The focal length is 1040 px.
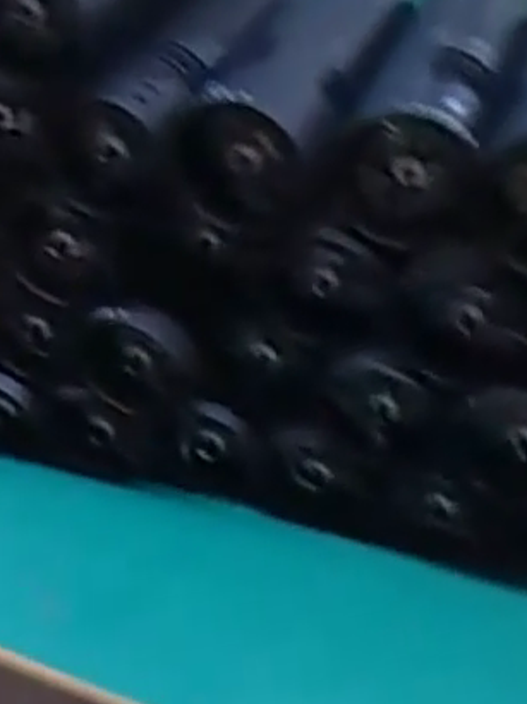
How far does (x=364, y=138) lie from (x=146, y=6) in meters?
0.11

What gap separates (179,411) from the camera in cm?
47.9

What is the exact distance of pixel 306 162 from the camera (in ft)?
1.26

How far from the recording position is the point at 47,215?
444 millimetres

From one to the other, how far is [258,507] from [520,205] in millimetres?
212

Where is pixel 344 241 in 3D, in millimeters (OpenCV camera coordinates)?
(31, -42, 394)

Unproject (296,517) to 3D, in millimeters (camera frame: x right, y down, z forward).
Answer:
(15, 78, 488)

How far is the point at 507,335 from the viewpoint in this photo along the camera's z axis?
38.9cm

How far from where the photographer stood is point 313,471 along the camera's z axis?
0.47 meters

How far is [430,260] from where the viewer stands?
0.38 meters

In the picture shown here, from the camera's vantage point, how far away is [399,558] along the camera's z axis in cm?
46.8

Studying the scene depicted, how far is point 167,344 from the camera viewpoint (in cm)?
45.6

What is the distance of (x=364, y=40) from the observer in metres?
0.45

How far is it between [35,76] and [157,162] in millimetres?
58

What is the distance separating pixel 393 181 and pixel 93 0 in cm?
13.5

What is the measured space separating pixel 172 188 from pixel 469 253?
0.12 metres

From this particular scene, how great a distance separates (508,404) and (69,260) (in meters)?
0.20

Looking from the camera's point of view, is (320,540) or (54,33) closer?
(54,33)

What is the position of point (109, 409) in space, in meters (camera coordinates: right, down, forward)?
(-0.074, 0.027, 0.497)
